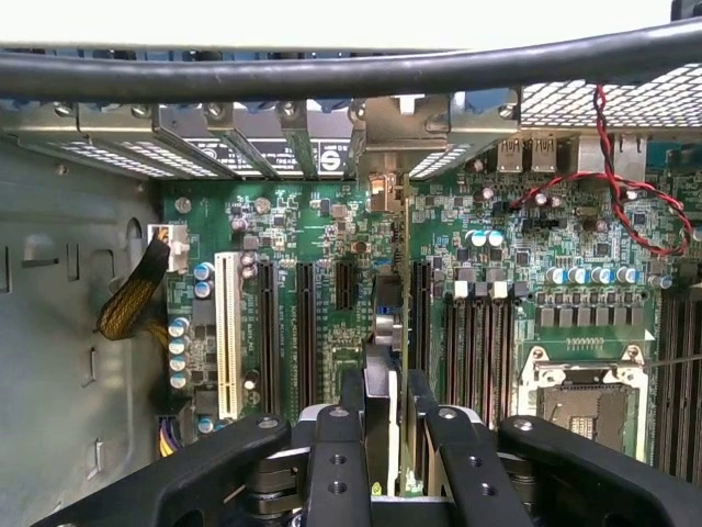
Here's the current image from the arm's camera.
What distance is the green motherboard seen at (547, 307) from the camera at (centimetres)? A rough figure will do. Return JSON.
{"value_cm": 23}
